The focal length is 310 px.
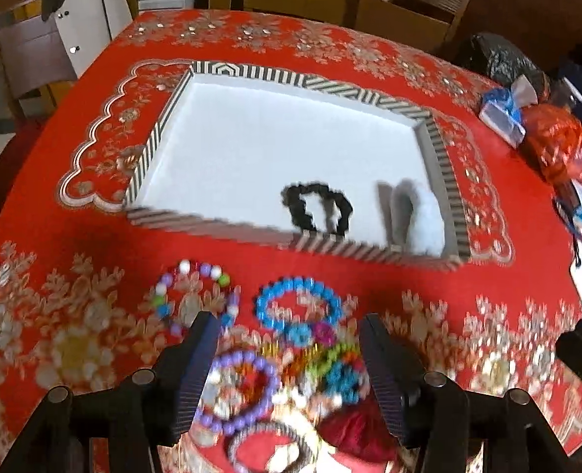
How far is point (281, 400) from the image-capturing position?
0.214m

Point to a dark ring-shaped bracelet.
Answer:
(269, 451)

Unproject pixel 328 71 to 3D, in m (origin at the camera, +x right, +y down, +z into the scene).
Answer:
(0.061, -0.264, 0.435)

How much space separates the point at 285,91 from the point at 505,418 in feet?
1.308

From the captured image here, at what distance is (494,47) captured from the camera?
0.652m

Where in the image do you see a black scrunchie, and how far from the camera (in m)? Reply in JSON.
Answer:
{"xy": [316, 209], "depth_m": 0.299}

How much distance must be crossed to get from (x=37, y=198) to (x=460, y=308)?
0.471m

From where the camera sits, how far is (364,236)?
29.6 centimetres

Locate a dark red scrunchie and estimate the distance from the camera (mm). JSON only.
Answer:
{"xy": [358, 434], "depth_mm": 203}

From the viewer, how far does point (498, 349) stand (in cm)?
26.9

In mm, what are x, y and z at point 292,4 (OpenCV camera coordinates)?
(7, -770, 799)

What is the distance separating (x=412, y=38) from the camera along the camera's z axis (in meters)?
0.821

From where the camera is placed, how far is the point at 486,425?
0.059m

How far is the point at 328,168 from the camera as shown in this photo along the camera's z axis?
327 millimetres

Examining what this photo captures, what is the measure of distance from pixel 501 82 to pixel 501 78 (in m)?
0.013

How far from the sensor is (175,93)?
29.9 cm

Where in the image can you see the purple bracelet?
[242, 392]

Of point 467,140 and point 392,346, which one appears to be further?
point 467,140

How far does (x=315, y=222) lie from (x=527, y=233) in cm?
35.1

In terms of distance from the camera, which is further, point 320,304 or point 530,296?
point 530,296

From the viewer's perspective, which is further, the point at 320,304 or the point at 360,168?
the point at 360,168

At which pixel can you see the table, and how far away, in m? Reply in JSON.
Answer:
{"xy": [44, 241], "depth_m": 0.228}

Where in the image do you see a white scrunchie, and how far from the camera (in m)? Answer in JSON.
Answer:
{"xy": [422, 216], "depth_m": 0.272}
